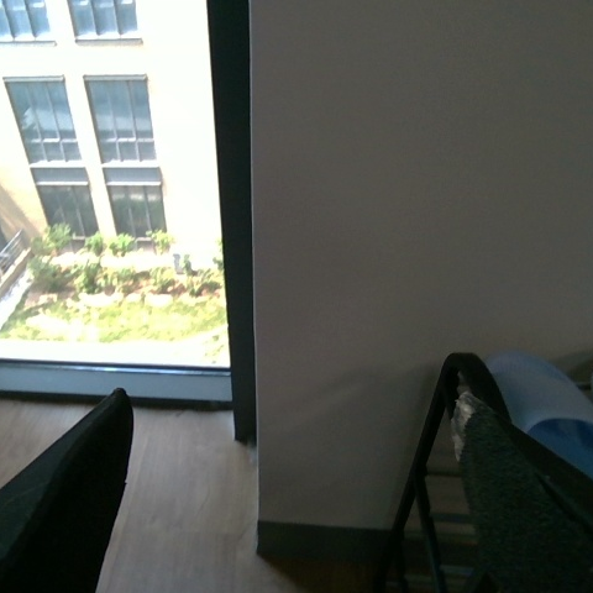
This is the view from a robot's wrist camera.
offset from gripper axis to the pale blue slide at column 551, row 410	9.9 inches to the right; 8.4 inches down
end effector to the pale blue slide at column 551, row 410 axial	9.1 inches
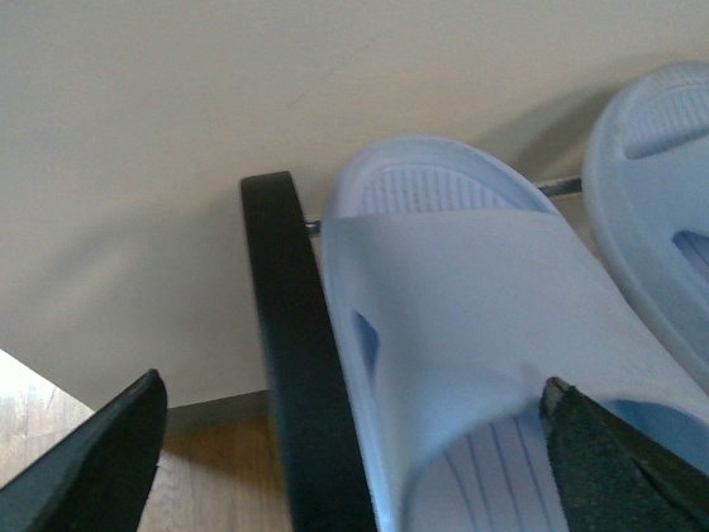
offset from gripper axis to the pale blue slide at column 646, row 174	4.8 inches to the right; 0.4 inches up
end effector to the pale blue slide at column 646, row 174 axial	4.2 inches
